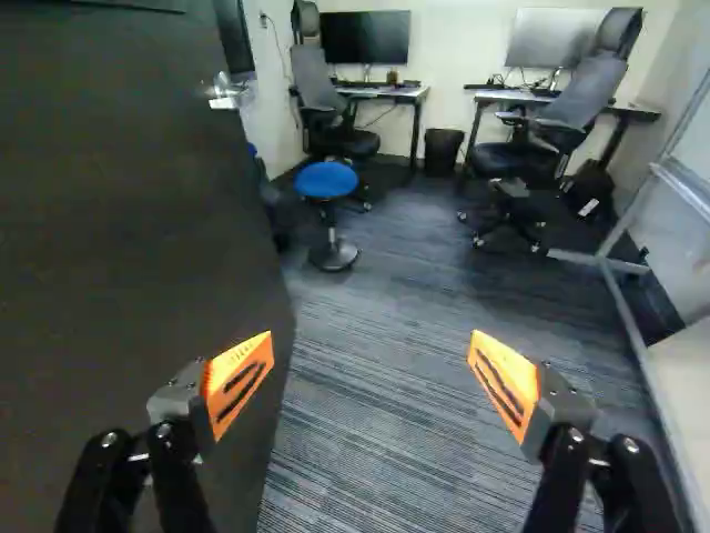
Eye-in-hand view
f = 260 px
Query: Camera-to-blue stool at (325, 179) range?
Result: 1.34 metres
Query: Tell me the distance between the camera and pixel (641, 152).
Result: 1.79 metres
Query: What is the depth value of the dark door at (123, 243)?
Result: 0.36 metres
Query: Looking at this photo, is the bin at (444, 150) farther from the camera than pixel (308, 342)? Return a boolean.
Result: true
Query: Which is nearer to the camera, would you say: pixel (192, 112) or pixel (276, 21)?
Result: pixel (192, 112)
